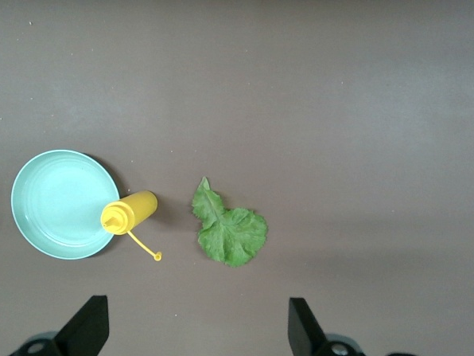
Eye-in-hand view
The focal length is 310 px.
> To stop the leaf from being pushed sideways into the yellow bottle near (x=122, y=214), which side of the leaf should a stopper go on, left or right, as the camera sees it?
left
> Measuring x from the photo's centre, increasing to the right, is the yellow bottle near (x=122, y=214)'s horizontal error negative or positive?
negative
